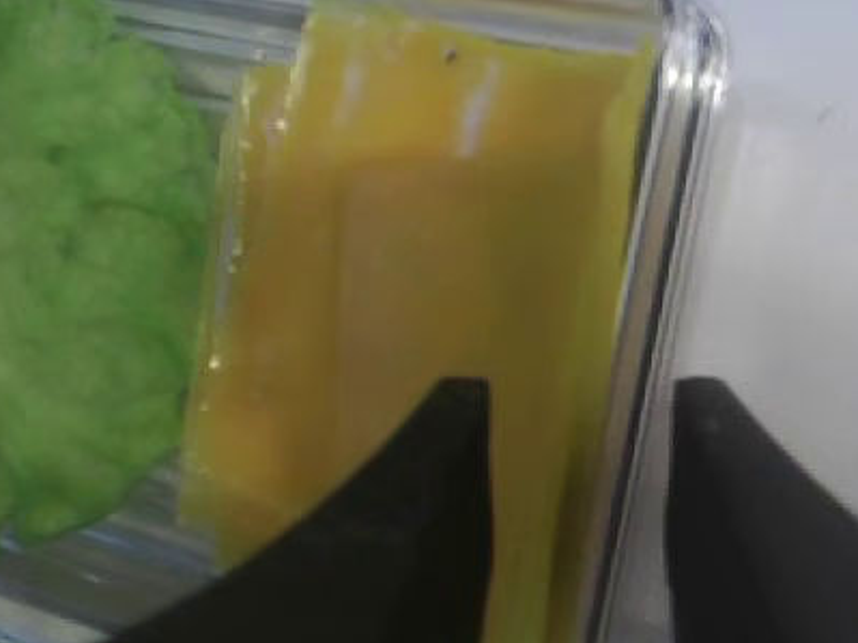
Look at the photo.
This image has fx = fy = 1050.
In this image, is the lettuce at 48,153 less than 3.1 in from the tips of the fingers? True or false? false
